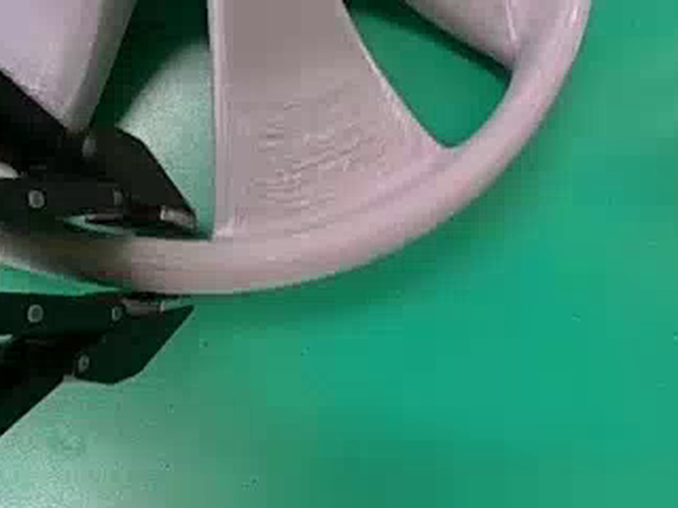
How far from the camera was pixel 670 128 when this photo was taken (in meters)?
0.224

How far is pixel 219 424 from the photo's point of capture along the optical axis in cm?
18.1

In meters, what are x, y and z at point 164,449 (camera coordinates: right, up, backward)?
(-0.066, -0.074, -0.178)

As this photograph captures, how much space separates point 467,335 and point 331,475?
3.20 inches

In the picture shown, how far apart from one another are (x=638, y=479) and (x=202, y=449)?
20.5 cm

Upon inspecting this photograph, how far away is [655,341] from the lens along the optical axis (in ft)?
0.708

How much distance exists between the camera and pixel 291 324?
187 millimetres

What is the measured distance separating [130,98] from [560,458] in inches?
9.60

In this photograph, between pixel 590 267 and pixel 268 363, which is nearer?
pixel 268 363

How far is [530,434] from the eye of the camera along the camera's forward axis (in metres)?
0.201

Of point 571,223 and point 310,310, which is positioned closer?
point 310,310

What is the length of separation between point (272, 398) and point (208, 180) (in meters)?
0.091

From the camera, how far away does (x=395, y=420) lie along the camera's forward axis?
0.191 meters

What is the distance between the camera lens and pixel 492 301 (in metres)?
0.201

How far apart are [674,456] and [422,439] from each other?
0.453 feet

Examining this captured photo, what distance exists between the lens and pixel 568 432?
0.670 ft

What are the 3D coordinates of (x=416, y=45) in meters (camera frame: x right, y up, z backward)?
(0.035, 0.094, -0.205)

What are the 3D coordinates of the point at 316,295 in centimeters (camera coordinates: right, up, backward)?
(-0.9, -1.7, -19.0)

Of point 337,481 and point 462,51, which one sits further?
point 462,51

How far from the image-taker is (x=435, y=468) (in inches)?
7.59

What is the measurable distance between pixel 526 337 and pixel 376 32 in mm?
154
